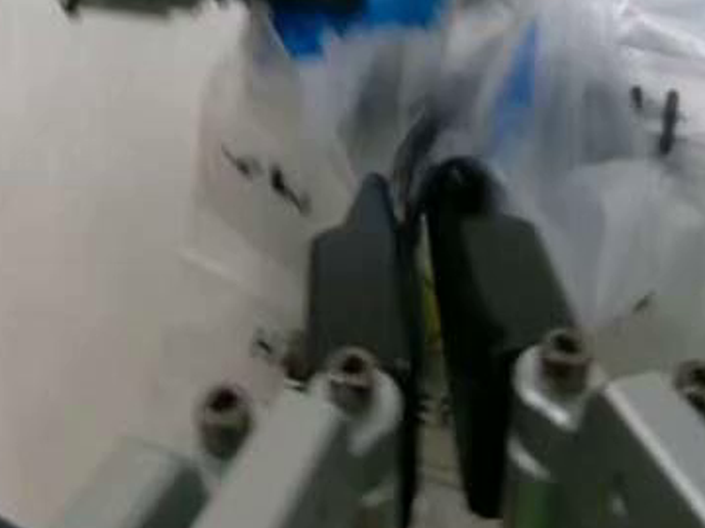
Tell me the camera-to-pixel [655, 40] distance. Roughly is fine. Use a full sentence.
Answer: Relative to the camera, pixel [655, 40] sits at a depth of 337mm.
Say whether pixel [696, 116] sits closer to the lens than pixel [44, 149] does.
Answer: Yes
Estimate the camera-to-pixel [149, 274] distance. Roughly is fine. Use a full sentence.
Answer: Along the camera's viewing axis, pixel [149, 274] is 587mm out.
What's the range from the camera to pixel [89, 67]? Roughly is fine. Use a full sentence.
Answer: Pixel [89, 67] appears at a camera distance of 581mm.
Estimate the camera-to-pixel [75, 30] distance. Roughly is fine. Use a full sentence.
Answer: Relative to the camera, pixel [75, 30] sits at a depth of 582mm.
